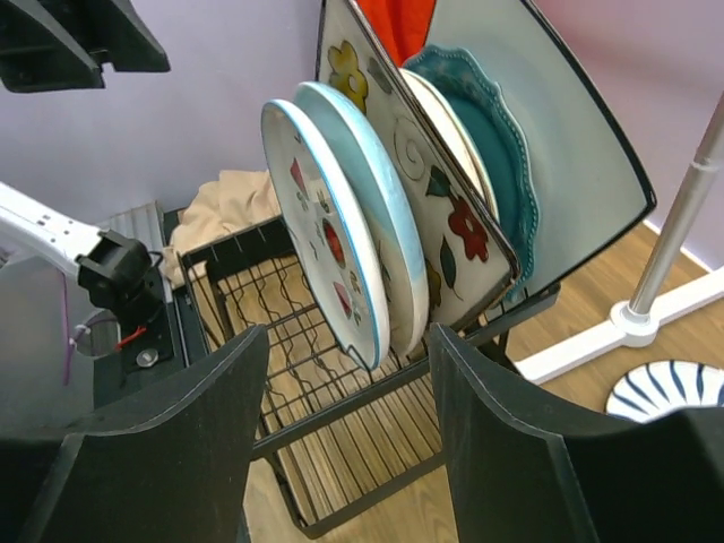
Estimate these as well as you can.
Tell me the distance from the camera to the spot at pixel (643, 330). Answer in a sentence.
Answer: The depth is 55.2 centimeters.
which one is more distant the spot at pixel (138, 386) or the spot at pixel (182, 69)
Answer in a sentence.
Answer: The spot at pixel (182, 69) is the farther one.
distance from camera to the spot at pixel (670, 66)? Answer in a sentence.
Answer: That's 59.9 centimeters.
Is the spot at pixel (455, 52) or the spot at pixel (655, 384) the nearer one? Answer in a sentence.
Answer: The spot at pixel (455, 52) is closest.
